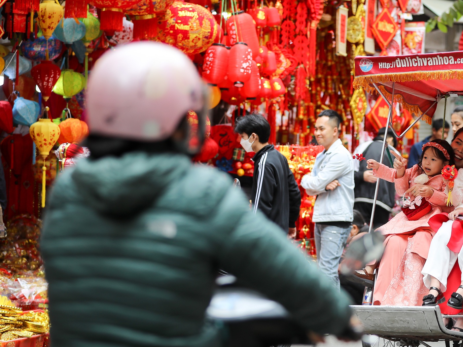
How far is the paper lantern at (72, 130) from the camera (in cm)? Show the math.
Edge pixels: (60, 130), (88, 130)
Physical size ≈ 27.1 cm
Size in pixels = 88 − 60 = 28 px
Focal length ≈ 1420 px
Depth = focal length × physical size ÷ size in pixels = 1420 × 27.1 ÷ 28 = 1374.4 cm
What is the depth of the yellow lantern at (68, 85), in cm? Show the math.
Edge pixels: (76, 72), (63, 97)
Physical size ≈ 28.4 cm
Size in pixels = √((76 − 63)² + (97 − 72)²) = 28 px
Depth = focal length × physical size ÷ size in pixels = 1420 × 28.4 ÷ 28 = 1440.3 cm
